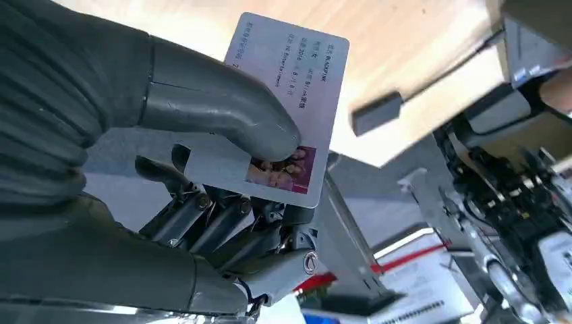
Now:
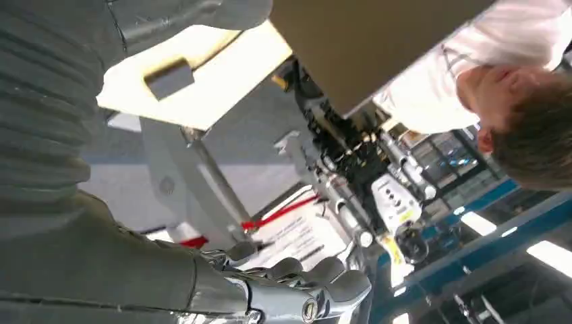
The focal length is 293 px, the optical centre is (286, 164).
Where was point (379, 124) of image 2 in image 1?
[548, 166]
